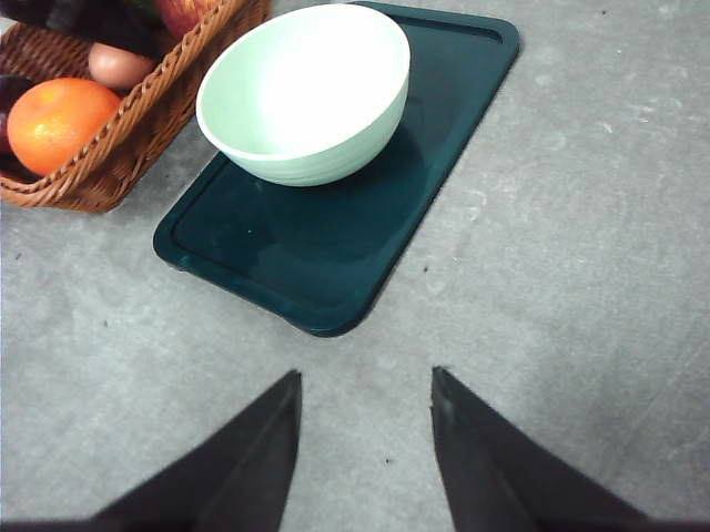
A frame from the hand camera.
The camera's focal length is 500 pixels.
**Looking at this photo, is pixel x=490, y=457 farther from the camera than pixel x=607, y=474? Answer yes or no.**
no

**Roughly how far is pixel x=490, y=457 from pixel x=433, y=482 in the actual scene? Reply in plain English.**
Looks like 166 mm.

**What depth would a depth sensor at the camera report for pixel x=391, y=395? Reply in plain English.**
257 mm from the camera.

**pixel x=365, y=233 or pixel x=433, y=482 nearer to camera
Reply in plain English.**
The nearer one is pixel x=433, y=482.

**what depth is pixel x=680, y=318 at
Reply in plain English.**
I'd estimate 245 mm.

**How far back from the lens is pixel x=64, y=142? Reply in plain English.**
The depth is 322 mm.

